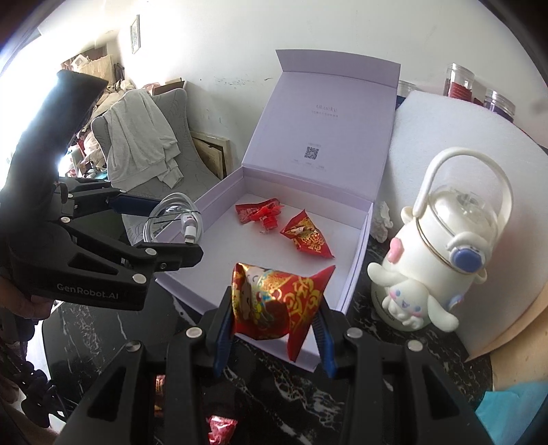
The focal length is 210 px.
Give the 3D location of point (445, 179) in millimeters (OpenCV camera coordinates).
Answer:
(203, -68, 179)

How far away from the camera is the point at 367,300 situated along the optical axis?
232 mm

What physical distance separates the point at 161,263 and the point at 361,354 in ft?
0.387

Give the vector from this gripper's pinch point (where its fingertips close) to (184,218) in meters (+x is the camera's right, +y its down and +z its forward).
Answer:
(-0.075, -0.052, 0.036)

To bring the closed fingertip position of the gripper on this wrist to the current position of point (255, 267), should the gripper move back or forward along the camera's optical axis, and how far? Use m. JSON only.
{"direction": "back", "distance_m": 0.021}

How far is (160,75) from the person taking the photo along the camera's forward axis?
3.105ft

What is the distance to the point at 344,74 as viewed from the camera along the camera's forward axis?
28.1 cm

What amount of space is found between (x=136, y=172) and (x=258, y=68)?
606 millimetres

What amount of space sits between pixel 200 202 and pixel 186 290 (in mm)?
140

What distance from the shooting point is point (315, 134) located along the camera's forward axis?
0.300m

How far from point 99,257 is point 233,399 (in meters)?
0.174

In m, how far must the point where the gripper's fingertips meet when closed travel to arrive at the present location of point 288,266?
0.139

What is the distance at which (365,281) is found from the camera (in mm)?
250

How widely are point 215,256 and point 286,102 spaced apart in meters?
0.289

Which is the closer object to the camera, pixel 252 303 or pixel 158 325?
pixel 252 303

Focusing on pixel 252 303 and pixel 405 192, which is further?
pixel 405 192

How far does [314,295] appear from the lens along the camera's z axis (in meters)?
0.091

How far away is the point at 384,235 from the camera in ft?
0.933

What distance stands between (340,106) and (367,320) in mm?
319

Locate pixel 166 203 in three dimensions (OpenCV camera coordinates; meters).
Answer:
(-0.101, -0.031, 0.180)

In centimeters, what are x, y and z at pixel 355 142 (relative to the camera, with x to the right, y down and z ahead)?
(12.5, -14.2, 27.8)

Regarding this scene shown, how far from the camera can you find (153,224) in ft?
0.564

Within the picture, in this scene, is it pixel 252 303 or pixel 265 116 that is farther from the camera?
pixel 265 116

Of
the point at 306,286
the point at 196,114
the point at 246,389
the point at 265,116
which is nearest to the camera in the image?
the point at 306,286

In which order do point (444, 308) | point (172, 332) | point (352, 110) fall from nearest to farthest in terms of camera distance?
point (444, 308) → point (172, 332) → point (352, 110)

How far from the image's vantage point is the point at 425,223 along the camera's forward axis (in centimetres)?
13.8

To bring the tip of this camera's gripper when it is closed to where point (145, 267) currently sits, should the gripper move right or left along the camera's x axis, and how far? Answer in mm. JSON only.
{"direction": "left", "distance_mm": 72}
